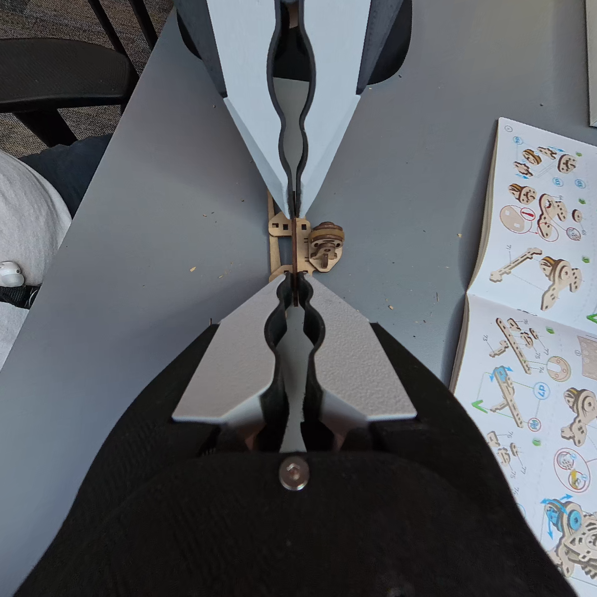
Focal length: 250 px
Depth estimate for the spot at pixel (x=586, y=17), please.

Approx. 22 cm

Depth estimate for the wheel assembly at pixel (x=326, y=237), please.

Approx. 14 cm

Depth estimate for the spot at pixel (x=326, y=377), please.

Approx. 8 cm

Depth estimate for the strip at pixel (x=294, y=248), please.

Approx. 16 cm

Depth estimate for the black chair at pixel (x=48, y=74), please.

Approx. 31 cm

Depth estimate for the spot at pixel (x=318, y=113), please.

Approx. 11 cm

